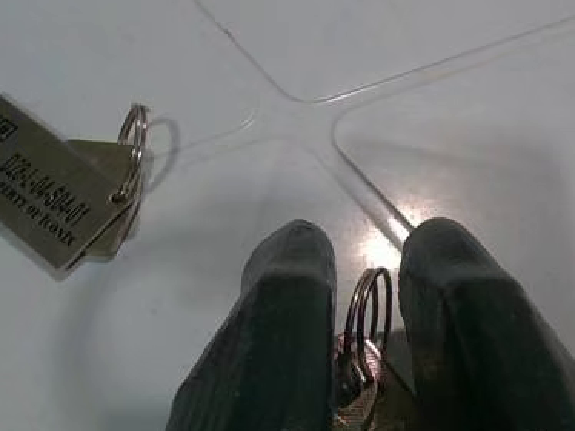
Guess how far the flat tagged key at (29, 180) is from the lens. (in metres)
0.127 m
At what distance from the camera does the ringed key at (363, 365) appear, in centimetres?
11.4 cm
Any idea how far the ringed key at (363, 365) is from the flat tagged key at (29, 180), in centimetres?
7.5 cm
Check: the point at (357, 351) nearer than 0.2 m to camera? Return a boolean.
True
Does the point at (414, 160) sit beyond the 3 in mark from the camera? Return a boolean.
True
